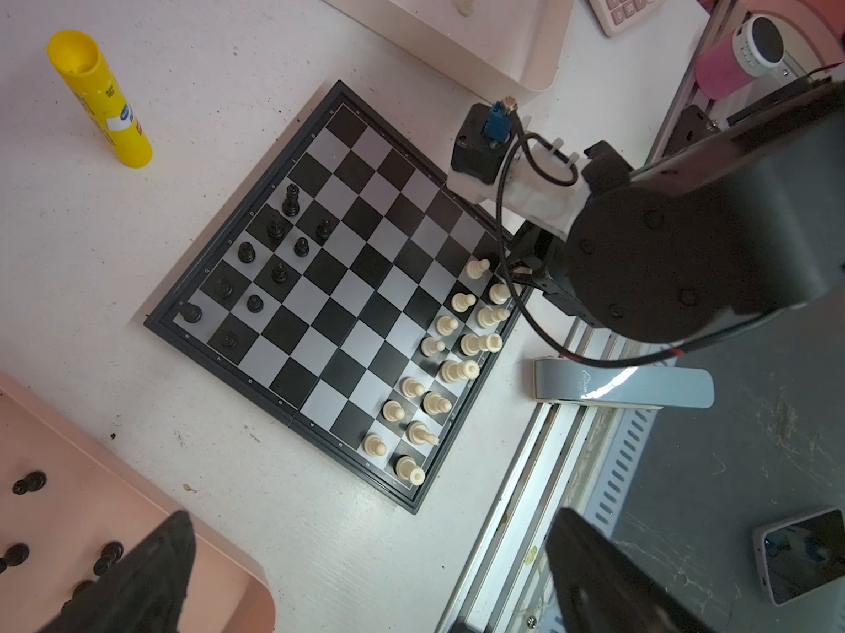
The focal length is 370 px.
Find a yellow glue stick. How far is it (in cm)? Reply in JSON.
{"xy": [77, 58], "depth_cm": 20.5}
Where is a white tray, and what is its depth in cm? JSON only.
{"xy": [504, 39], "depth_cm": 39.7}
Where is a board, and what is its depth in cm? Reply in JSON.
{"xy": [320, 356], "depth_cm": 29.3}
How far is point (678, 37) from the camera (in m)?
0.48
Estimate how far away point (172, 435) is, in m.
0.28
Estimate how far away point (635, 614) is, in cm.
6.2
